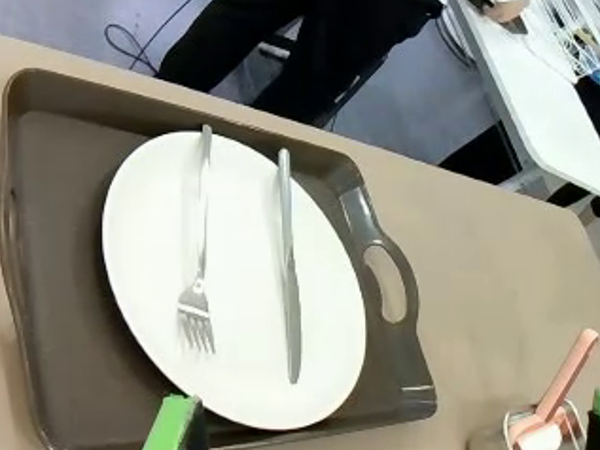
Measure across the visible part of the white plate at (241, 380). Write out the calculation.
True size ≈ 25.3 cm
Edges: (139, 147), (327, 415)
Apparent size = sqrt((327 - 139)^2 + (415 - 147)^2) = 327 px
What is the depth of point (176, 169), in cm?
52.8
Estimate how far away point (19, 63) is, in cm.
47.1
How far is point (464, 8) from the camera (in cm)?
146.5
